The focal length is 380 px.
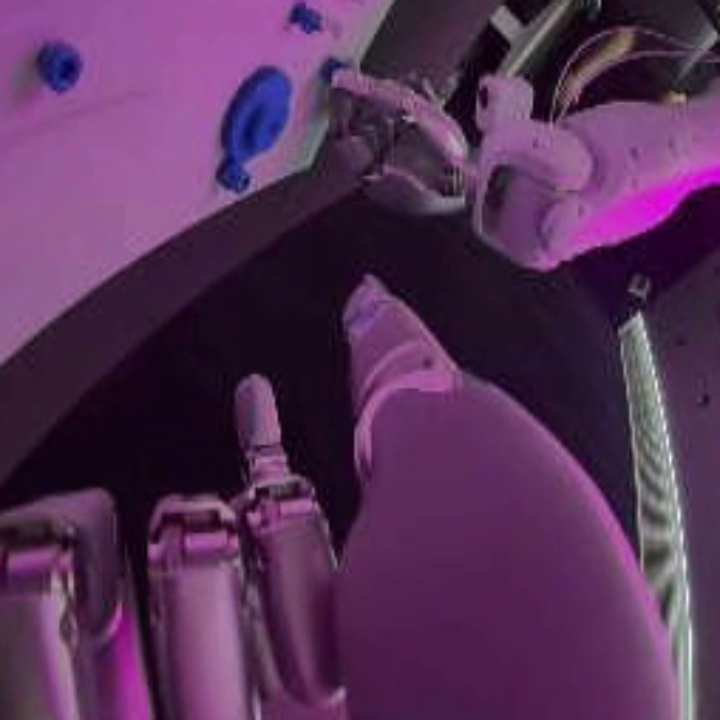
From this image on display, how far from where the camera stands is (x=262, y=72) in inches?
9.14

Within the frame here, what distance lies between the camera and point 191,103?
0.649ft

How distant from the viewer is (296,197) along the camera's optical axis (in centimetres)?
47.1

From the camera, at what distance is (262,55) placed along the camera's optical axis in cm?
22.4

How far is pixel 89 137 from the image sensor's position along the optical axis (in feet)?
0.477

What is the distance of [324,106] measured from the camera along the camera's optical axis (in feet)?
1.166

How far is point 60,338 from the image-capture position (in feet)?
0.696

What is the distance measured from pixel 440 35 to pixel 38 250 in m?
0.518

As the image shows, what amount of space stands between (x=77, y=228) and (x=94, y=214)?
12 millimetres

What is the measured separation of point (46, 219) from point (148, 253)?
0.383 feet

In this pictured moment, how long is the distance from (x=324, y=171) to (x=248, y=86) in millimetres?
274

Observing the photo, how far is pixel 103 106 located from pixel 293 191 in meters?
0.321

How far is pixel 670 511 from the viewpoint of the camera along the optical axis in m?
1.307

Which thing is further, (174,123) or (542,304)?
(542,304)

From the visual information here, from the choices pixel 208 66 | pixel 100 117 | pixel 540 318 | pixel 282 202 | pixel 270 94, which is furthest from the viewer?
pixel 540 318

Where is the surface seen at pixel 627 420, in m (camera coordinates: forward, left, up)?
(1.843, -1.523, -0.212)

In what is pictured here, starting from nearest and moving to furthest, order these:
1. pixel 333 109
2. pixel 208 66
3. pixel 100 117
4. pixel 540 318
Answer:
pixel 100 117, pixel 208 66, pixel 333 109, pixel 540 318

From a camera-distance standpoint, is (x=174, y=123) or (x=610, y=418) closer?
(x=174, y=123)

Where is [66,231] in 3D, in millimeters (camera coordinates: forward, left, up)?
(165, 152, 62)

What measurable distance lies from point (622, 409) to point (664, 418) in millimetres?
251

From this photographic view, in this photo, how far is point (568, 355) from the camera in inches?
67.44

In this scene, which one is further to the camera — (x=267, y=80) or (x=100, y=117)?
(x=267, y=80)

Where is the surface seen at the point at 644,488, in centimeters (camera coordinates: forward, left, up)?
(148.6, -138.3, -43.4)
